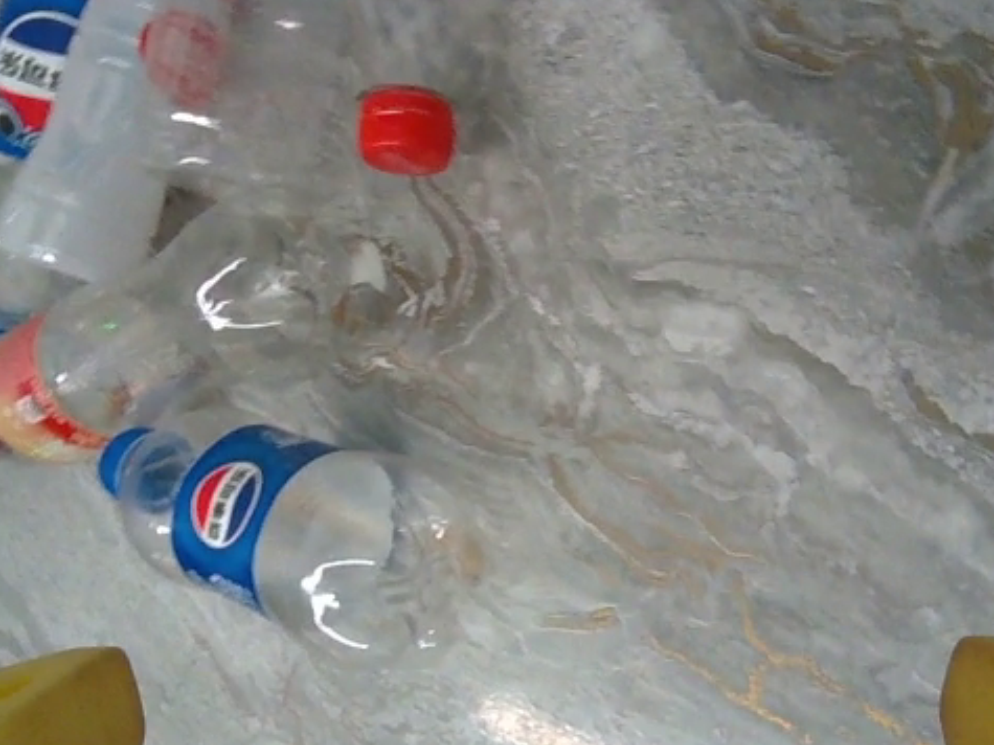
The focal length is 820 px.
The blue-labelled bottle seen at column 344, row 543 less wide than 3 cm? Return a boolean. False
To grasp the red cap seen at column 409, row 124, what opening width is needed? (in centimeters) 2.9 cm
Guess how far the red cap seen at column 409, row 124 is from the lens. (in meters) 0.243 m
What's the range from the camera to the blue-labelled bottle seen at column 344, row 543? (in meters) 0.234 m
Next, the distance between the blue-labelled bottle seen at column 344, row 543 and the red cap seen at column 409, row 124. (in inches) 4.9 in
